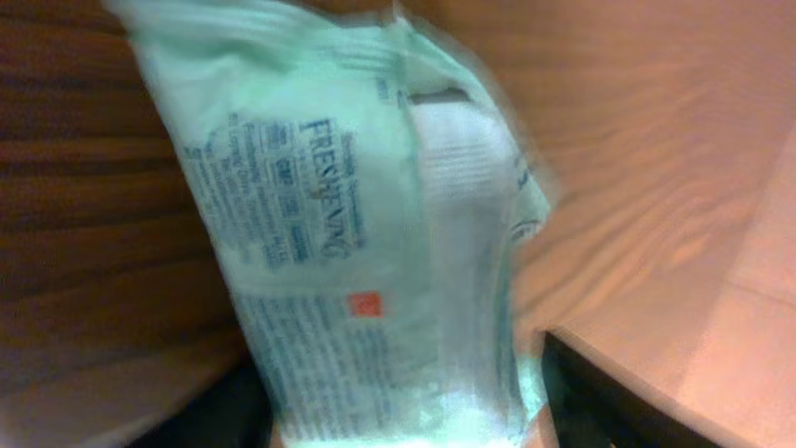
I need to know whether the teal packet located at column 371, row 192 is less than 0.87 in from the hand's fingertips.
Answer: No.
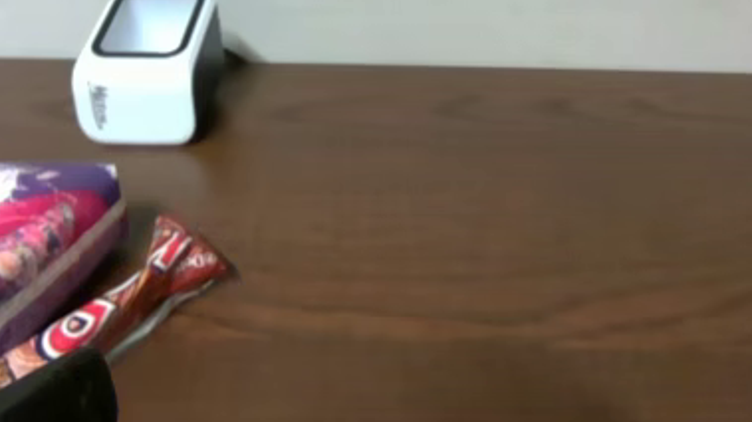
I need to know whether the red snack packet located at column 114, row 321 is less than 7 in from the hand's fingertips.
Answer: No.
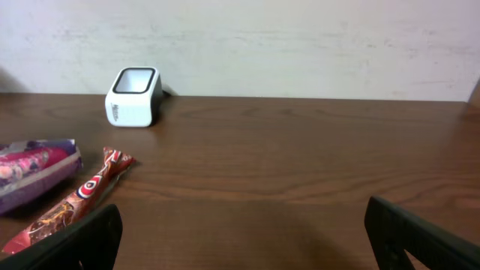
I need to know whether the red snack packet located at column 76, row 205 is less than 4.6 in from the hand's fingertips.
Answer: No.
